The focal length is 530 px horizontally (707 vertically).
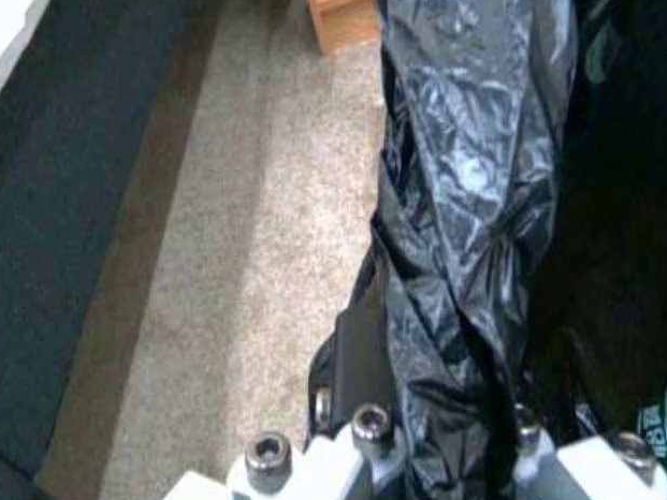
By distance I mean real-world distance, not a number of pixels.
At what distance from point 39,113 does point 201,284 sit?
0.307 metres

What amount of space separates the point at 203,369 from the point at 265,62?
1.473 feet

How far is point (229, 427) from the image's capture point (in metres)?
0.557

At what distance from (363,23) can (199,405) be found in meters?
0.509

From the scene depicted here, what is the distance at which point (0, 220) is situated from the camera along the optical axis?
352 mm

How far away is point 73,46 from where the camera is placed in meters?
0.442

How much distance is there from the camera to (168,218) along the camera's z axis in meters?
0.771

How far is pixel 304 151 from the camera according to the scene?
29.65 inches

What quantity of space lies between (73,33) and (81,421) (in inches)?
13.69

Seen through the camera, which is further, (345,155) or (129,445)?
(345,155)

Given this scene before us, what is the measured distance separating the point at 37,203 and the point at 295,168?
39.3cm

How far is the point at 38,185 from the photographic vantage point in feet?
1.274

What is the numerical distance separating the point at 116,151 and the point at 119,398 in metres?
0.251

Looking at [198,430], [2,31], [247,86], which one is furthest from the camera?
[247,86]

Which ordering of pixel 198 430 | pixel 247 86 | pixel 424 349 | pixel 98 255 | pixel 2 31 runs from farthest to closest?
pixel 247 86
pixel 198 430
pixel 98 255
pixel 2 31
pixel 424 349

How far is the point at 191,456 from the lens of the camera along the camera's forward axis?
554 mm

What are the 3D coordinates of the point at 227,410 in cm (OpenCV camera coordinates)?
(-11.6, 13.1, 57.0)

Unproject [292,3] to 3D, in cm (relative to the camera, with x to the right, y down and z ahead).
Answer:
(-7.3, -33.2, 97.3)

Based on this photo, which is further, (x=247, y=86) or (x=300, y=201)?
(x=247, y=86)

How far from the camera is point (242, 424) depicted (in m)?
0.554

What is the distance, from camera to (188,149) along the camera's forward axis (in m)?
0.842

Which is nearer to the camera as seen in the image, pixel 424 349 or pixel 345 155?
pixel 424 349

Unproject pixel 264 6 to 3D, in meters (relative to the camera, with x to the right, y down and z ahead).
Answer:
(-0.126, -0.335, 1.000)
